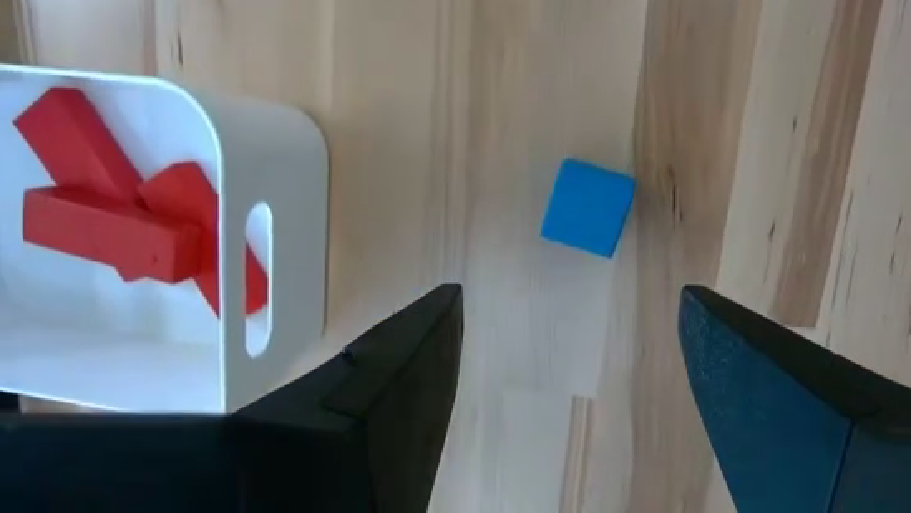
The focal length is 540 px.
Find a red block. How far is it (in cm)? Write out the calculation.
Pixel: (93, 228)
Edge pixels: (23, 207), (200, 264)
Size in pixels = sqrt((200 - 23)^2 + (264 - 207)^2) = 186 px
True size: about 8.2 cm
Depth = focal length * true size / size in pixels = 540 * 8.2 / 186 = 23.8 cm
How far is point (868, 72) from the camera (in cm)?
21.1
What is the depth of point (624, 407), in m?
0.249
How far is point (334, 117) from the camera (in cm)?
24.5
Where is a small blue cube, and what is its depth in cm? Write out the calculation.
Pixel: (591, 196)
Edge pixels: (576, 246), (600, 168)
Size in pixels = sqrt((600 - 576)^2 + (246 - 168)^2) = 82 px
True size: about 3.1 cm
Depth = focal length * true size / size in pixels = 540 * 3.1 / 82 = 20.4 cm
